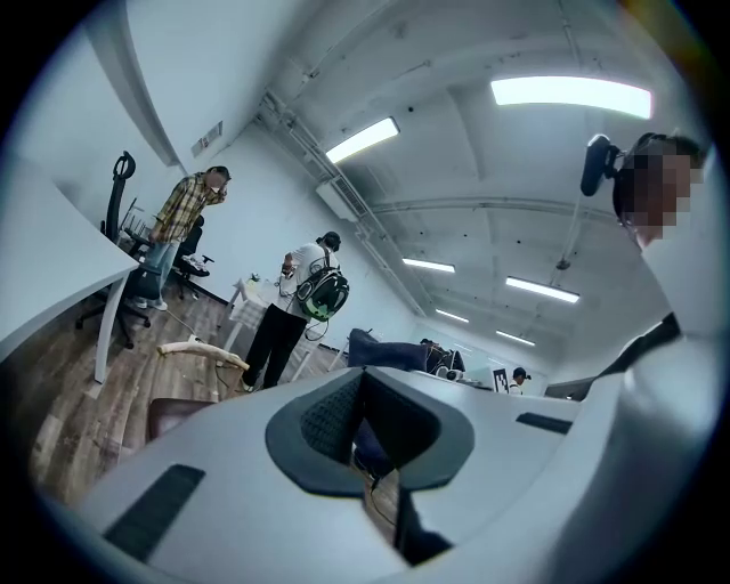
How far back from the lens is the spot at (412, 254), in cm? 463.0 cm
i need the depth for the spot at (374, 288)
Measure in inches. 191.4 in
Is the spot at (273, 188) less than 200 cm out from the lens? no
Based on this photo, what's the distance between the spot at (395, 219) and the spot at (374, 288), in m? 1.952 m
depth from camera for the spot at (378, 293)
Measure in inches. 196.3 in
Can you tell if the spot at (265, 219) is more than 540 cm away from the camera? no
